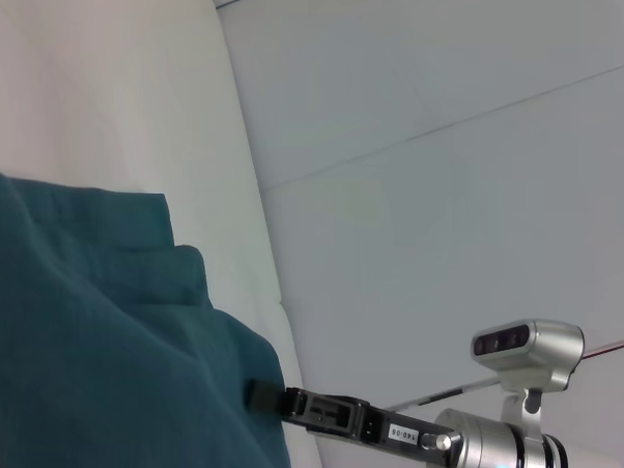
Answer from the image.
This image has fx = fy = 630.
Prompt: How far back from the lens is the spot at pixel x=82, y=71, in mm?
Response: The depth of the spot at pixel x=82, y=71 is 456 millimetres.

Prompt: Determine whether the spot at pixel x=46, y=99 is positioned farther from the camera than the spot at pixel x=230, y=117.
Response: no

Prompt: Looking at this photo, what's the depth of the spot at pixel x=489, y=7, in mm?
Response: From the look of it, the spot at pixel x=489, y=7 is 978 millimetres from the camera.

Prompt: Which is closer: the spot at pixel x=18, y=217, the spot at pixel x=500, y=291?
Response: Measured from the camera, the closer of the spot at pixel x=18, y=217 and the spot at pixel x=500, y=291 is the spot at pixel x=18, y=217.

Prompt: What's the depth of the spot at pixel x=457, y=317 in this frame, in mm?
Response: From the lens, the spot at pixel x=457, y=317 is about 836 millimetres away.

